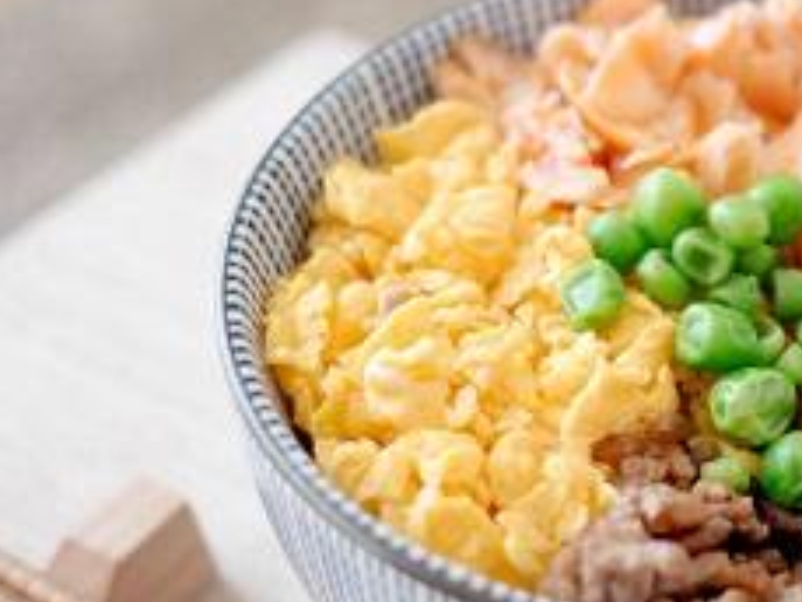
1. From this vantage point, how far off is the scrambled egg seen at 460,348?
Around 378 mm
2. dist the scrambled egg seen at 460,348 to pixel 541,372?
Around 11 mm
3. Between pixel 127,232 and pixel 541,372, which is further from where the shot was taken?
Pixel 127,232
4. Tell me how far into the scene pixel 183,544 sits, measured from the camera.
Around 416 mm
